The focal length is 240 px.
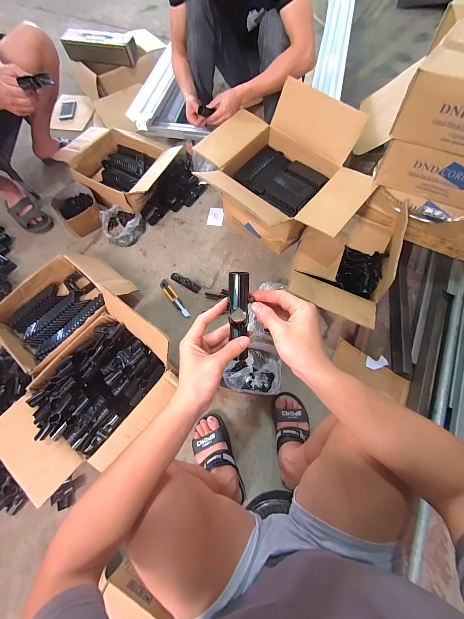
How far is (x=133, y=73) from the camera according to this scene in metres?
1.271

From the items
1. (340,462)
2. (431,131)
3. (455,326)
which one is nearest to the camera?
(340,462)

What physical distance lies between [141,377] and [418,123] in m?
0.951

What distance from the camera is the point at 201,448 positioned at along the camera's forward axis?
70.3 centimetres

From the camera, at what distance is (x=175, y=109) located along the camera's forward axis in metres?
1.171

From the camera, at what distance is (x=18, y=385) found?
0.764 meters

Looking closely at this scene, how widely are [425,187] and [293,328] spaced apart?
0.684 meters

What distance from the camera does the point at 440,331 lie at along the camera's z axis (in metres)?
0.797

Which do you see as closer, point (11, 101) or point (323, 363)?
point (323, 363)

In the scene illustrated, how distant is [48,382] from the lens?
699 millimetres

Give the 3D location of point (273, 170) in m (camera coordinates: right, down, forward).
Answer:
(0.152, -0.511, 0.893)

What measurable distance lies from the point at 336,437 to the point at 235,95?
107.5cm

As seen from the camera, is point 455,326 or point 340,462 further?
point 455,326

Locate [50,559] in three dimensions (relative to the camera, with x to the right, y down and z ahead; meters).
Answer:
(-0.207, 0.284, 0.277)

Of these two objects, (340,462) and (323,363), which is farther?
(340,462)

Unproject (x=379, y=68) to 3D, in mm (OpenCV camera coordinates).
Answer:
(801, -1310, 1324)

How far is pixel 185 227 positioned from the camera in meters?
1.062

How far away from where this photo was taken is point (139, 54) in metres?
1.298

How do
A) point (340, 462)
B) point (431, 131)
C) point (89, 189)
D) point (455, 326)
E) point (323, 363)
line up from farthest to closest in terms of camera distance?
point (89, 189) → point (455, 326) → point (431, 131) → point (340, 462) → point (323, 363)

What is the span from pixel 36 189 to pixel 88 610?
1.512 m

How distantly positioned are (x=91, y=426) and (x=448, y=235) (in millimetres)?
1194

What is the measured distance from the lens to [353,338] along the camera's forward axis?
0.846 m

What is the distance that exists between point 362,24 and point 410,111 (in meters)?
1.732
